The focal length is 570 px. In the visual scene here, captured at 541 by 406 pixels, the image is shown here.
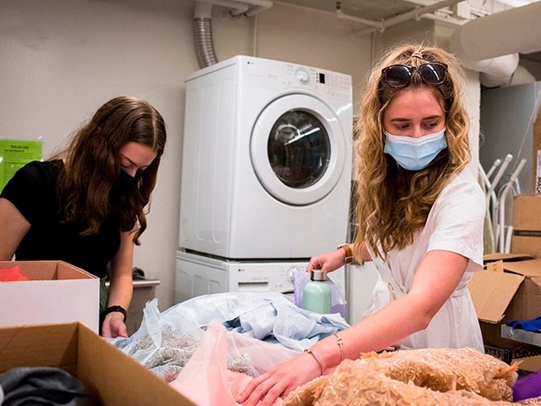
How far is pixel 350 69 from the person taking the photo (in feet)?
13.0

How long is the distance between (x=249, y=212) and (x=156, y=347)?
5.82ft

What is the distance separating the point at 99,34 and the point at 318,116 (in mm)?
1268

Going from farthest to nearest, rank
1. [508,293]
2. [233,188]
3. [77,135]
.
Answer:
[233,188] → [508,293] → [77,135]

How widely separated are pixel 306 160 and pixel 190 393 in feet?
7.76

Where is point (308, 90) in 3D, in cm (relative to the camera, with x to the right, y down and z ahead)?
(20, -59, 300)

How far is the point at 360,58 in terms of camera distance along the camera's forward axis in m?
4.02

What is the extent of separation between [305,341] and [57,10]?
2.50 meters

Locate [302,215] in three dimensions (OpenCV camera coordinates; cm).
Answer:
(17, 7, 298)

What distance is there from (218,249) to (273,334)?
5.52 feet

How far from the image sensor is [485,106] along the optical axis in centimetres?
429

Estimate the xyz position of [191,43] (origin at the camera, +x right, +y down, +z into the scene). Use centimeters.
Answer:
(-46, -94, 337)

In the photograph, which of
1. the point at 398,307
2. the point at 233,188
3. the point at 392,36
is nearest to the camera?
the point at 398,307

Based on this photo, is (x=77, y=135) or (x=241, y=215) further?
(x=241, y=215)

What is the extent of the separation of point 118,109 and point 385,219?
0.86m

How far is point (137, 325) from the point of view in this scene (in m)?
2.86

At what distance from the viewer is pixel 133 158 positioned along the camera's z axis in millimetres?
1731

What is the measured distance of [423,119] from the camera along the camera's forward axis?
1.31 meters

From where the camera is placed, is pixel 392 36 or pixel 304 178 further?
pixel 392 36

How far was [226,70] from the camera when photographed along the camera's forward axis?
289cm

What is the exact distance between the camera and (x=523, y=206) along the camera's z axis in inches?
105

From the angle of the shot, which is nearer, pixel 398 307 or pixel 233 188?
pixel 398 307

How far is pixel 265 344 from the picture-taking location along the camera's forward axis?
114cm
